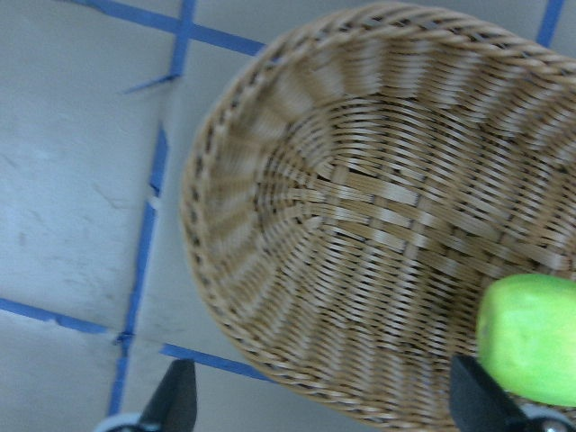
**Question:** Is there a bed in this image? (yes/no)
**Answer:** No.

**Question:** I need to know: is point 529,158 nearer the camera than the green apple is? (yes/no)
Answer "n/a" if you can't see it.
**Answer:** No.

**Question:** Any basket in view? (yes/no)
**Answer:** Yes.

